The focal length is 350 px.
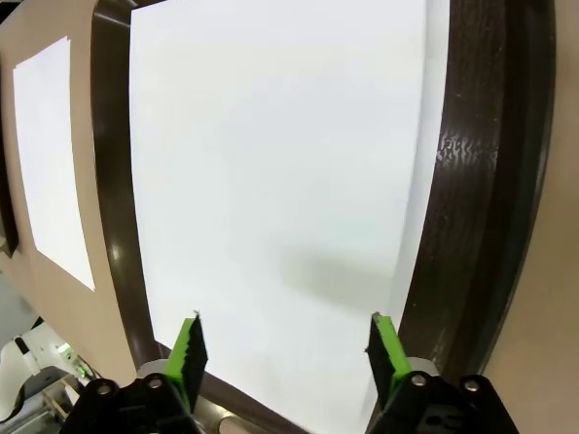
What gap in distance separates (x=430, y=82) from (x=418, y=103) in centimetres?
1.1

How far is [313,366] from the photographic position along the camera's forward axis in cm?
21.8

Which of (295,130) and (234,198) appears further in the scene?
(234,198)

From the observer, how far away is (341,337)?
20.1cm

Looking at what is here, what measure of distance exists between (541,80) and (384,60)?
0.07m

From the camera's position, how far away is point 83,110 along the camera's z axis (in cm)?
29.1

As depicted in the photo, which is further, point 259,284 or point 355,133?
point 259,284

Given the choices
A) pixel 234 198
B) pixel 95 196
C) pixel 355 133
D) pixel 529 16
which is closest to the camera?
pixel 529 16

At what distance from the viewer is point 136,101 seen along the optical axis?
0.24 m

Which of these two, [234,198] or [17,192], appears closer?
[234,198]

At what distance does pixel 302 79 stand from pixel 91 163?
0.24 metres

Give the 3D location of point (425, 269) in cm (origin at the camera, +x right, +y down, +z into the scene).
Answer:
(6.7, 2.5, 16.4)

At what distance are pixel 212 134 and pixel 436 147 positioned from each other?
0.13 metres

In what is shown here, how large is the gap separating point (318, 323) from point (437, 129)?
130 millimetres

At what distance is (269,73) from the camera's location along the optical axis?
178 millimetres

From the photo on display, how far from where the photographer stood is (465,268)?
0.502 feet

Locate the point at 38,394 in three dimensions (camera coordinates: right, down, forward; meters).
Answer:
(-2.623, 1.837, 2.647)

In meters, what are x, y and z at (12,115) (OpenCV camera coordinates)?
(-0.440, -0.166, 0.417)

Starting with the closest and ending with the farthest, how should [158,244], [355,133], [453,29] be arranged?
[453,29] → [355,133] → [158,244]

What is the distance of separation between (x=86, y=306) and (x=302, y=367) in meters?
0.34

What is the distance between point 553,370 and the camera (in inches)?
5.52

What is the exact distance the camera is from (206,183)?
0.730 ft

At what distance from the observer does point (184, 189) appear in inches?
9.24
